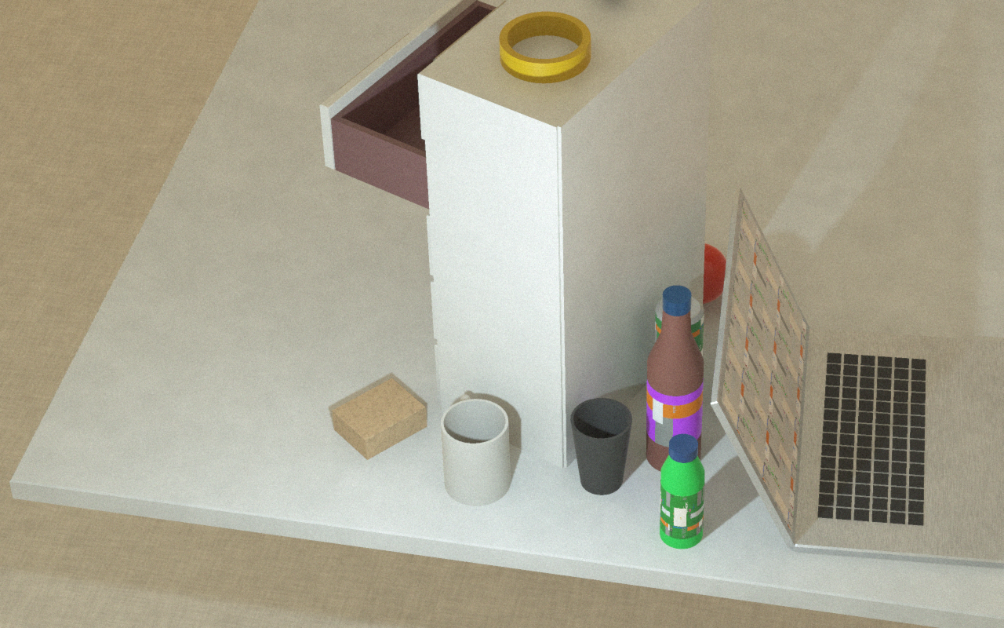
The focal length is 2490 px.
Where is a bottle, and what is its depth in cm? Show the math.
Location: (682, 494)
Edge pixels: (661, 490), (704, 491)
Span in the image = sqrt((704 - 661)^2 + (491 - 490)^2) = 43 px
True span: about 4.5 cm
Distance from the camera = focal length * true span / span in the image = 2490 * 4.5 / 43 = 260.6 cm
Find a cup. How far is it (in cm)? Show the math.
Location: (601, 443)
Edge pixels: (601, 398), (601, 494)
Span in the image = 494 - 398 = 96 px
True span: about 10.4 cm
Distance from the camera = focal length * true span / span in the image = 2490 * 10.4 / 96 = 269.8 cm
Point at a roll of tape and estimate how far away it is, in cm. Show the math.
Location: (544, 66)
Edge pixels: (500, 47), (590, 47)
Span in the image = 590 - 500 = 90 px
True span: about 9.0 cm
Distance from the camera = focal length * true span / span in the image = 2490 * 9.0 / 90 = 249.0 cm
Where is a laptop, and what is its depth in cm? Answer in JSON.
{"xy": [858, 423], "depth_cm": 274.2}
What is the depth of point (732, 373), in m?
2.554
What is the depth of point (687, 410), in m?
2.650
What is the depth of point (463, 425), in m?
2.693
